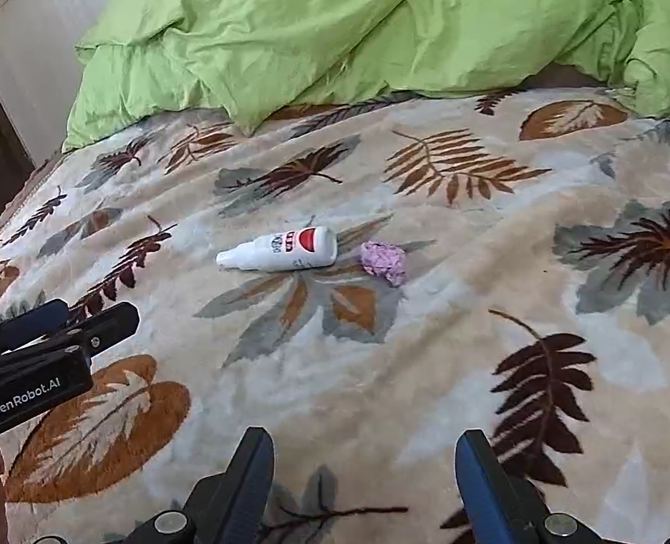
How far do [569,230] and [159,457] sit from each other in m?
0.327

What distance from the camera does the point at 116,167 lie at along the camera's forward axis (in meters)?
0.611

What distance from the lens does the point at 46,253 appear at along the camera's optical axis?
459 millimetres

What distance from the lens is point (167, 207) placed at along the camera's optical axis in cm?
45.3

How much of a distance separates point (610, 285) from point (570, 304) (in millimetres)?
37

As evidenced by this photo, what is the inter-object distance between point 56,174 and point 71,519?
0.679 metres

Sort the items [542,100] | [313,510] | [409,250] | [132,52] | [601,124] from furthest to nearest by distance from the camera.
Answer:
[132,52]
[542,100]
[601,124]
[409,250]
[313,510]

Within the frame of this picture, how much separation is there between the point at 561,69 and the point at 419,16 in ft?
0.717

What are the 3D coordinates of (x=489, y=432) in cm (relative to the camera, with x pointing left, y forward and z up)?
(-7.8, 20.2, -8.0)

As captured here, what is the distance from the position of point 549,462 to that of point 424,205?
0.776ft

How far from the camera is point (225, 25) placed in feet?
1.781

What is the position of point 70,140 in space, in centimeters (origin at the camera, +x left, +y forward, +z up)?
(52.7, 73.7, 27.5)

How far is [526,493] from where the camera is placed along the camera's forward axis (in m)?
0.082

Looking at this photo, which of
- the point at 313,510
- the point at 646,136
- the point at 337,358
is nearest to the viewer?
the point at 313,510

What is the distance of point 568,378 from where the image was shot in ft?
0.696

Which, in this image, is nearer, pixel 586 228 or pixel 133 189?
pixel 586 228

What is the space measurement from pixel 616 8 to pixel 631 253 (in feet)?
1.573

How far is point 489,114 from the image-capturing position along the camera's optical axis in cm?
48.4

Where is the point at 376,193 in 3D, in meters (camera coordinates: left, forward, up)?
(-0.036, 0.392, 0.071)

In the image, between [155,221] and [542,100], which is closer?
[155,221]

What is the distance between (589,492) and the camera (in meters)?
0.162

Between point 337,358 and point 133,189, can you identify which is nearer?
point 337,358

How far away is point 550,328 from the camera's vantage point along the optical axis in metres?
0.244
